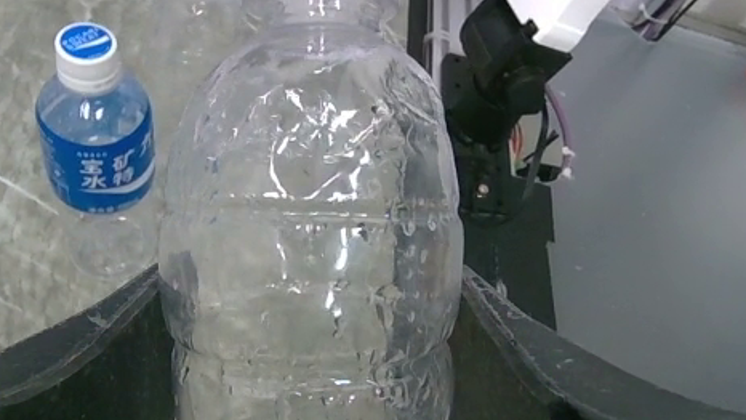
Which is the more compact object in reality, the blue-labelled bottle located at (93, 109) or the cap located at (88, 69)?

cap

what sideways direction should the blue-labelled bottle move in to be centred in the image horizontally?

right

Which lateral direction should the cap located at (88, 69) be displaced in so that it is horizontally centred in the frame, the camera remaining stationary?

right

